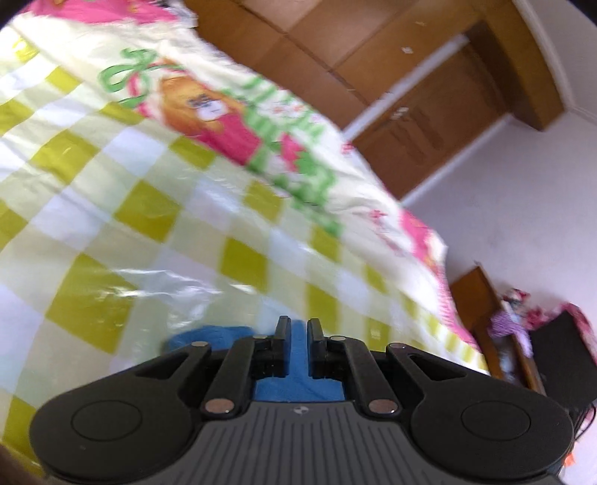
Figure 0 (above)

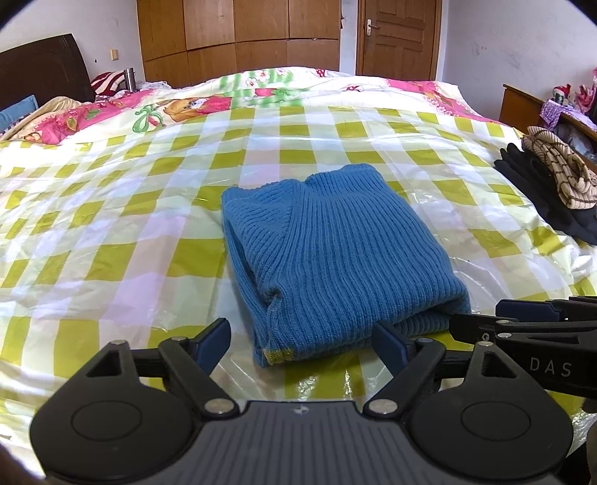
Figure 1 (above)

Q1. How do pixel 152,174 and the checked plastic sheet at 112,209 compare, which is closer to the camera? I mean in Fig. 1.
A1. The checked plastic sheet at 112,209

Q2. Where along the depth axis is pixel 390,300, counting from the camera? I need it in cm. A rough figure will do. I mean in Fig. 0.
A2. Around 44 centimetres

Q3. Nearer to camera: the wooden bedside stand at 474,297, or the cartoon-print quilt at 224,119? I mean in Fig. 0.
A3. The cartoon-print quilt

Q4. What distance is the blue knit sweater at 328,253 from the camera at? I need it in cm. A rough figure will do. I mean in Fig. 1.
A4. Around 21 centimetres

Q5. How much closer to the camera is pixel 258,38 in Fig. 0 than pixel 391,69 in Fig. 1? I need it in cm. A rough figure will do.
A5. 87 centimetres

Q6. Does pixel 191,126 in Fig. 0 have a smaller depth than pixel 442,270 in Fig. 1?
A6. No

